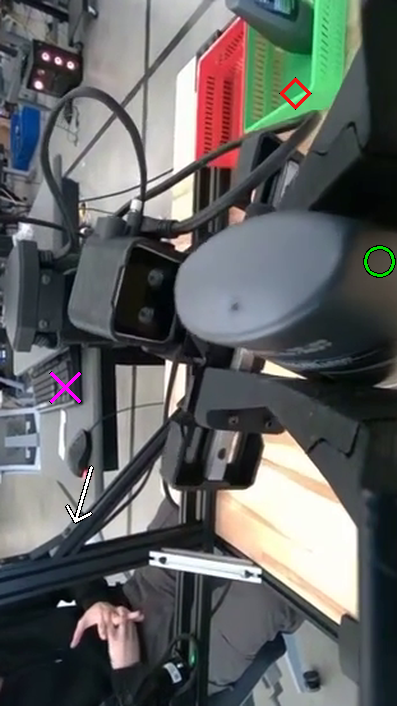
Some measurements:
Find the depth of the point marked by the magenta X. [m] I'd estimate 1.016 metres.
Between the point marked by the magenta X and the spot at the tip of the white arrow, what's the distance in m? It's about 0.532 metres.
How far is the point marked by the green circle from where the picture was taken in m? It's roughly 0.066 metres from the lens.
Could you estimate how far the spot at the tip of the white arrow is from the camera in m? I'd say 0.529 metres.
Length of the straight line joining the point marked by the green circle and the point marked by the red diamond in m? The distance is about 0.534 metres.
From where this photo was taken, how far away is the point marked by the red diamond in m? About 0.498 metres.
